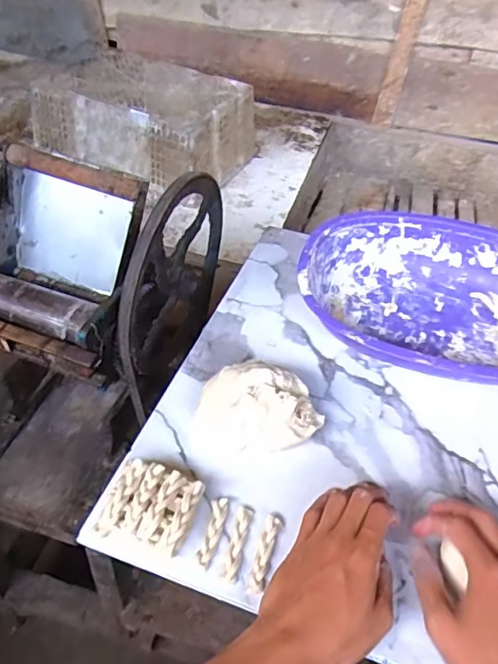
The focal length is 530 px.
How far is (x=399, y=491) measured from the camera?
466mm

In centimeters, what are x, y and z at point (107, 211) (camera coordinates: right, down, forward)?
(-16.8, -14.3, 63.0)

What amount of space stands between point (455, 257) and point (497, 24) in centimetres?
115.3

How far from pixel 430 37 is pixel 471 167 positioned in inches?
15.21

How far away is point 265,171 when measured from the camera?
4.309 feet

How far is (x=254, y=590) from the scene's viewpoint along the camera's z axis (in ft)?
1.295

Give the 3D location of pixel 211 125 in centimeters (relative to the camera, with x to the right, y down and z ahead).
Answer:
(-8.3, -45.0, 115.7)

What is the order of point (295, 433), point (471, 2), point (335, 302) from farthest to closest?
point (471, 2) > point (335, 302) > point (295, 433)

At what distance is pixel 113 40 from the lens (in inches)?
65.58

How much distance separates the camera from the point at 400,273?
2.158ft

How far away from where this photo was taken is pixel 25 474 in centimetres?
70.4

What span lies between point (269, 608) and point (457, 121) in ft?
5.208

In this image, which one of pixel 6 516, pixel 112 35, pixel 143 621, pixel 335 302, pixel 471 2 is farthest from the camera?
pixel 112 35

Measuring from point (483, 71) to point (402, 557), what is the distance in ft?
4.941

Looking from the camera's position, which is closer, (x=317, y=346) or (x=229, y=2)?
(x=317, y=346)

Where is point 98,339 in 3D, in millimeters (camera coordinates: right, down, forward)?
(-162, 8, 573)

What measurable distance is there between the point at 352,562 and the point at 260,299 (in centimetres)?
34.4

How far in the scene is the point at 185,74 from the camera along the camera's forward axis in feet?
4.291

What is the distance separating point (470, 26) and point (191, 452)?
1492mm

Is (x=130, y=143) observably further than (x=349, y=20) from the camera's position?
No

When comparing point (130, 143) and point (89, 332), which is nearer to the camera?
point (89, 332)

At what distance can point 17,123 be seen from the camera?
4.662 ft

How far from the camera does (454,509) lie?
0.424 meters
